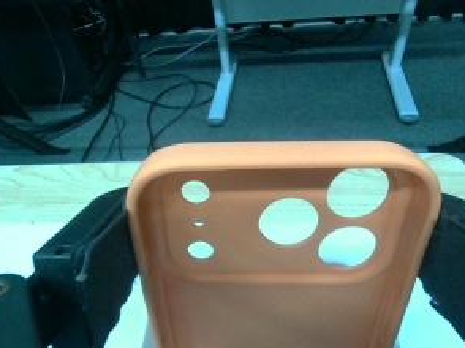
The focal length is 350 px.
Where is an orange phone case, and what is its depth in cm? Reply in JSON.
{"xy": [271, 310], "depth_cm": 10.6}
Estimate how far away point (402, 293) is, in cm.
9.2
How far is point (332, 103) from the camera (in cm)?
145.8
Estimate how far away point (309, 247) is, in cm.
9.4
